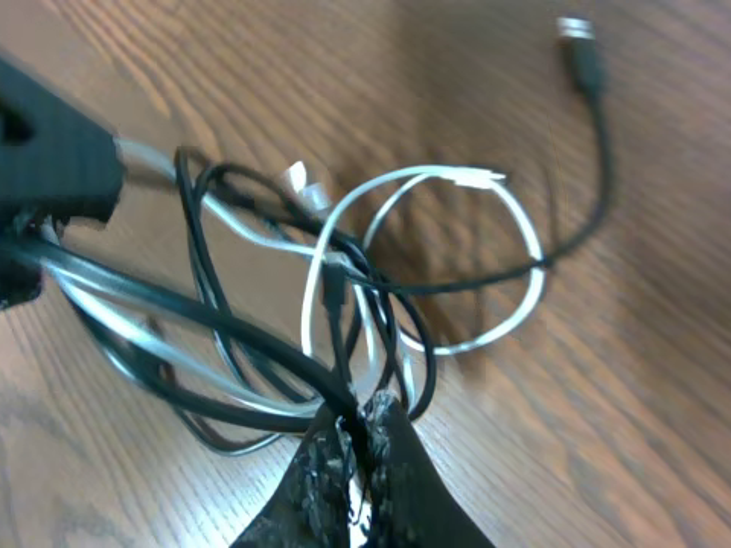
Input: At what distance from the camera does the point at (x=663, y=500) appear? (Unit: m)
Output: 0.203 metres
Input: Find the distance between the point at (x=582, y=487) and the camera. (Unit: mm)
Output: 212 millimetres
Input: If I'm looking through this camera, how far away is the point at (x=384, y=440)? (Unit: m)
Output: 0.075 metres
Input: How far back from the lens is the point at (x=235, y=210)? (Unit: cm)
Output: 28.8 centimetres
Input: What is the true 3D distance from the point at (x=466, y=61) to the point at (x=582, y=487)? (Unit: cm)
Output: 21.6 centimetres
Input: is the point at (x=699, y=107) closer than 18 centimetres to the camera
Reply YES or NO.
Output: NO
